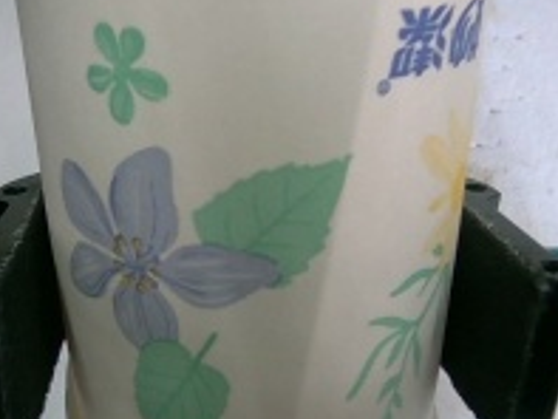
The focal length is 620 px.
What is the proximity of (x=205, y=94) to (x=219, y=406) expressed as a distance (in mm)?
39

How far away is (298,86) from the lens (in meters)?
0.063

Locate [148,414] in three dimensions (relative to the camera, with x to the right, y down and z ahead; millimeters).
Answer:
(-17, 28, 80)

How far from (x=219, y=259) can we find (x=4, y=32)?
7.42 inches

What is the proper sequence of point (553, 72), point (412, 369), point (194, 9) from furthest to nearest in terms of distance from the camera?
point (553, 72) > point (412, 369) > point (194, 9)

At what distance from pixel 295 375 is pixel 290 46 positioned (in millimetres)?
39

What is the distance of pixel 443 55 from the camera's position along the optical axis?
0.070m

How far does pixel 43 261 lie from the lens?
85 mm

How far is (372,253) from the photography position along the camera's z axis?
0.242 feet

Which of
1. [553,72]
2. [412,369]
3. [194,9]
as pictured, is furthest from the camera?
[553,72]

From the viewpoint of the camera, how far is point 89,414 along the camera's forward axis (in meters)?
0.089

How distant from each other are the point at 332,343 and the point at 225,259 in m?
0.018

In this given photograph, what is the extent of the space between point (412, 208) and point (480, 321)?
0.084ft

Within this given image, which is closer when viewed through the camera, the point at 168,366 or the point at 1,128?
the point at 168,366

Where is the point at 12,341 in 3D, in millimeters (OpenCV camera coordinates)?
(-34, 17, 74)

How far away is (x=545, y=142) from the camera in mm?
225

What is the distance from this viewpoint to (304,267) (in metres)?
0.071

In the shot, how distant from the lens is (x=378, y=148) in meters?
0.069

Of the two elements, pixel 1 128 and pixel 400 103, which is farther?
pixel 1 128

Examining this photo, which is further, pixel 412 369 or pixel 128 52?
pixel 412 369

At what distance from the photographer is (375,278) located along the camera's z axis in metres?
0.075

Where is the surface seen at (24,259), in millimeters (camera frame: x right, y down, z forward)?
(-34, 7, 78)
